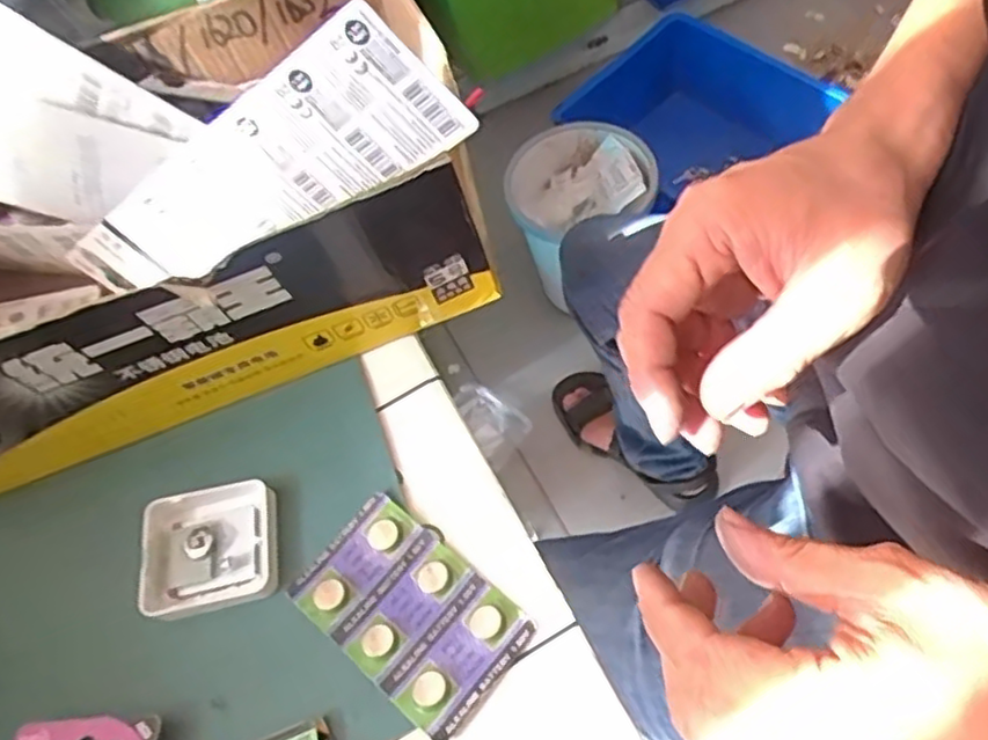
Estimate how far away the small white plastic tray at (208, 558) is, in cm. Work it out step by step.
Opposite edges: (141, 549), (278, 549)
Real size ≈ 5.2 cm
Size in pixels = 278 - 141 = 137 px
Focal length ≈ 770 px
Distance = focal length * real size / size in pixels = 770 * 5.2 / 137 = 29.2 cm
